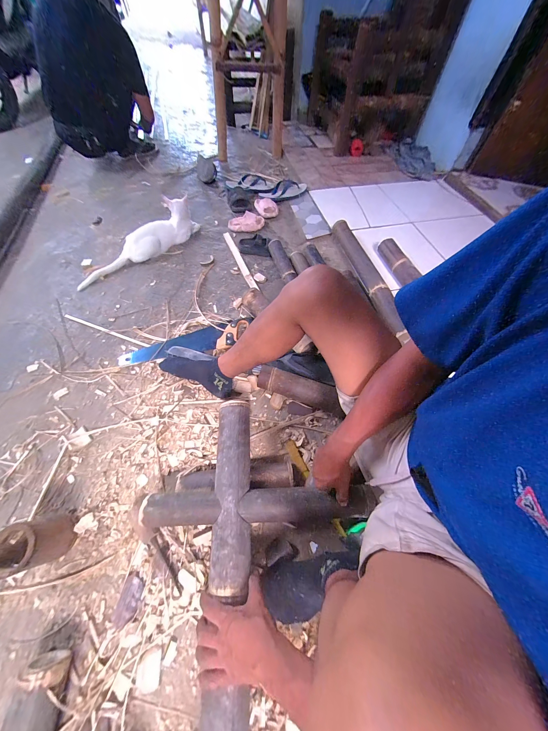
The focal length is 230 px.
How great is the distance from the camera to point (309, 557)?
20.38 inches

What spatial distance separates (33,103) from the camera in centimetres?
153.6

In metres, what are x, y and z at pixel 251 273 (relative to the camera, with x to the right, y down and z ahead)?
(-0.095, -0.396, 1.001)

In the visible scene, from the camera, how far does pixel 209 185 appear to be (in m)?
1.300

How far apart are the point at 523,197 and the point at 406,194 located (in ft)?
1.820

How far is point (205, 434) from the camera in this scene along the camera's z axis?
0.658 meters

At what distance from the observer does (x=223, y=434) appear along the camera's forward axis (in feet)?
1.811

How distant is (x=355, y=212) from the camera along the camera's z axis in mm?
1091

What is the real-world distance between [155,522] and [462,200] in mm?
1723

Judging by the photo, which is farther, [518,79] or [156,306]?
[518,79]

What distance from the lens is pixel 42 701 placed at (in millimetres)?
385

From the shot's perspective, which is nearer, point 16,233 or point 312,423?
point 312,423

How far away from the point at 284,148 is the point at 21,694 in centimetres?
211.8

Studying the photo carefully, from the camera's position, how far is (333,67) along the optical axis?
3.987 feet

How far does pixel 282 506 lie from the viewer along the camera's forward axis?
0.489m

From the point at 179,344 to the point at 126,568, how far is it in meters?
0.583

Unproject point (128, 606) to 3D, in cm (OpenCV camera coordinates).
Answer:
(-29.7, 49.1, 47.5)

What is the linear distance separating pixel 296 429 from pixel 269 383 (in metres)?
0.152

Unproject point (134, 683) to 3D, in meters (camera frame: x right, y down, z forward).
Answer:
(-0.254, 0.582, 0.426)

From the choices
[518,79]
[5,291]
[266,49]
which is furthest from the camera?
[518,79]

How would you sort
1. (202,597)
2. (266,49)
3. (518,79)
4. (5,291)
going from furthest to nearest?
1. (518,79)
2. (266,49)
3. (5,291)
4. (202,597)

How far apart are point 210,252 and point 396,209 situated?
2.929 ft

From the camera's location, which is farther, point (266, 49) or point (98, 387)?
point (266, 49)
